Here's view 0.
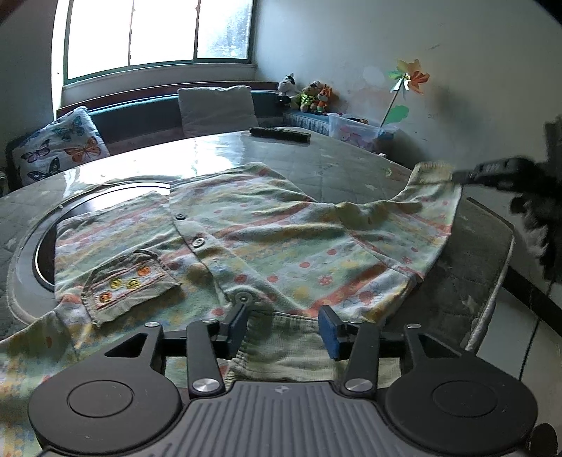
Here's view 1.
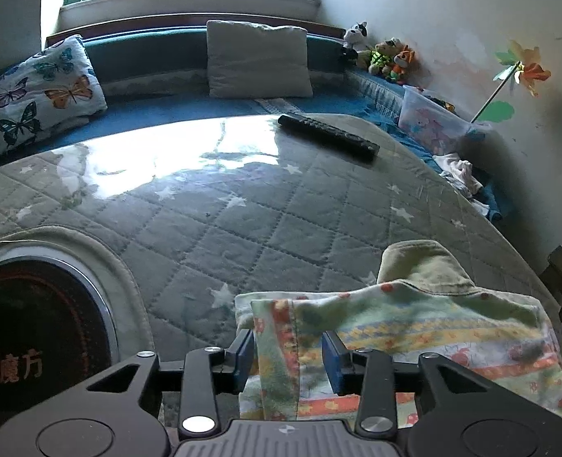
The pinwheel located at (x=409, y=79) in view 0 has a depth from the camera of 1.20 m.
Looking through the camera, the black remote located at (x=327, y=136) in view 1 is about 0.45 m away.
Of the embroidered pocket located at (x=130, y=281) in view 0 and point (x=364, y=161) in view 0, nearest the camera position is the embroidered pocket located at (x=130, y=281) in view 0.
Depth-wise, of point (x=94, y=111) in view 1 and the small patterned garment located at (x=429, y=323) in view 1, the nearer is the small patterned garment located at (x=429, y=323) in view 1.
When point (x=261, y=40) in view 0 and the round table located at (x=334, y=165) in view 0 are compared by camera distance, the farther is point (x=261, y=40) in view 0.
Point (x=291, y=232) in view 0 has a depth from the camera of 0.27 m.
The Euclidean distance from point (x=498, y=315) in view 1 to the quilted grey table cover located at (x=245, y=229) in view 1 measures 0.26 m.
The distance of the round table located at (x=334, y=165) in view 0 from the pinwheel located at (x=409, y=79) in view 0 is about 1.29 m.
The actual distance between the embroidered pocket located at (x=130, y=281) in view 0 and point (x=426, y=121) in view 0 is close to 1.78 m.
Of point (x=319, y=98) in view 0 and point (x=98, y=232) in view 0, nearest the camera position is point (x=98, y=232) in view 0.
